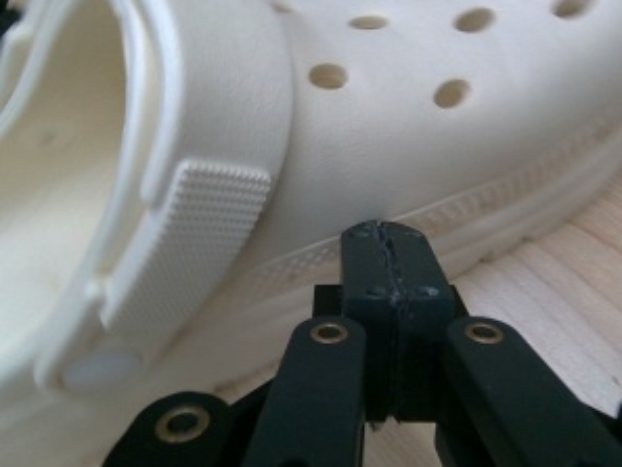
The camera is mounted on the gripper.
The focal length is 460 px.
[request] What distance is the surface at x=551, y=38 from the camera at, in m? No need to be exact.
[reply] 0.10
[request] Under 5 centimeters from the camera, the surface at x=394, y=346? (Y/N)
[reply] N
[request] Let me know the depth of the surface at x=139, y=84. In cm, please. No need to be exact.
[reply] 8
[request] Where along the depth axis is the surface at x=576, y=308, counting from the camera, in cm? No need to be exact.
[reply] 13
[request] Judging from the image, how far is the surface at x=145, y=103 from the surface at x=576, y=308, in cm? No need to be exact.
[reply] 12
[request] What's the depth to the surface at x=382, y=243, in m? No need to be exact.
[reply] 0.09
